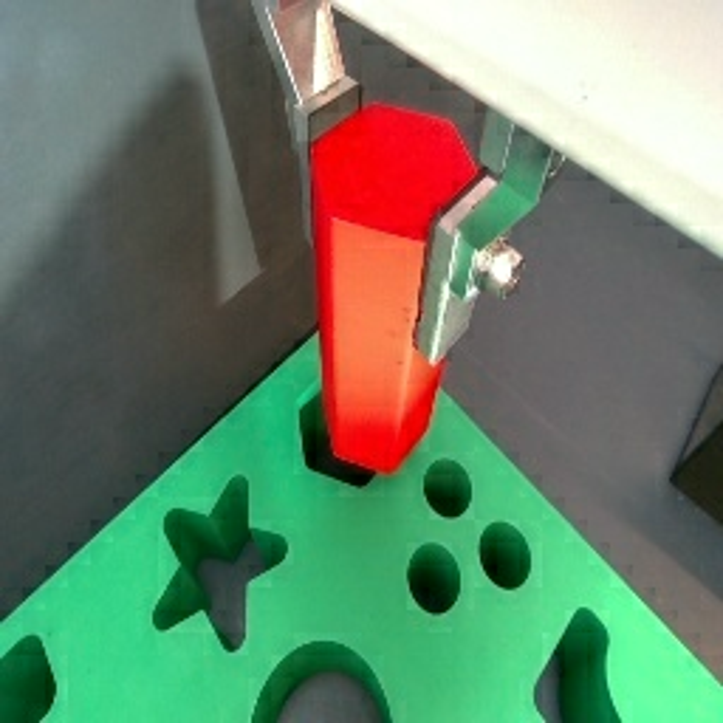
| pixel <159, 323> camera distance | 24.9 cm. |
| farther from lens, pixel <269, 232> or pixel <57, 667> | Pixel <269, 232>. |
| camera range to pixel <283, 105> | 28.3 cm. |
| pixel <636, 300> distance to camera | 32.0 cm. |
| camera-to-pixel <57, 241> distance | 22.2 cm. |
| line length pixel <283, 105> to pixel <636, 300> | 27.0 cm. |
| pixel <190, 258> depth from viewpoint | 25.7 cm. |
